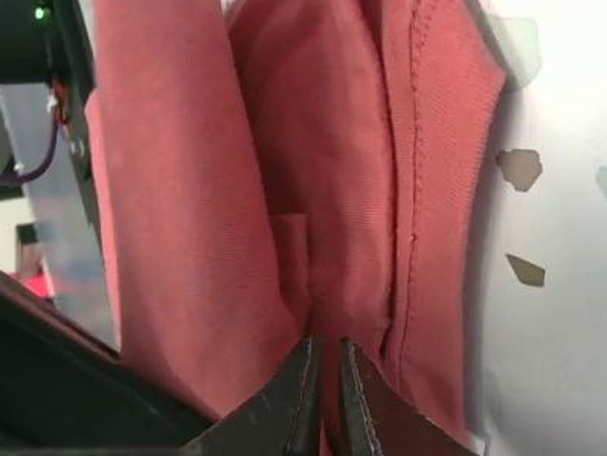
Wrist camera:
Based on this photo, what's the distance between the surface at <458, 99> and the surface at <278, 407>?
Approximately 69 mm

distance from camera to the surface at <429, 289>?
Approximately 136 mm

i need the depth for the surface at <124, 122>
Approximately 151 mm

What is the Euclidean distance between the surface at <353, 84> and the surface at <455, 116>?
Approximately 30 mm

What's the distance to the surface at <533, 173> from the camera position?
Approximately 113 mm

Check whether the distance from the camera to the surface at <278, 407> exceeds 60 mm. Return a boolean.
True

